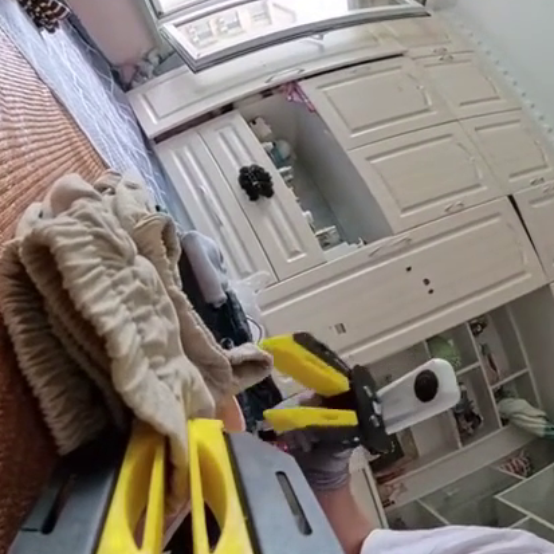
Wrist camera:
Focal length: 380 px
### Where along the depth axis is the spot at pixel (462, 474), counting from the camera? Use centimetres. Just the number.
226.2

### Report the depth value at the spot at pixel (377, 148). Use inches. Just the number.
89.8

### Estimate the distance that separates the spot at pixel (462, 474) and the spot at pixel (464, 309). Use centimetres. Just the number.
116.1

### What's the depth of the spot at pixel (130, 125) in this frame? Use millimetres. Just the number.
2110

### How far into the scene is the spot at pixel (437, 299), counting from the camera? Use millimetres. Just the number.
2065

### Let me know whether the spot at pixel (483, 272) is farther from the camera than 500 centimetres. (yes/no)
No

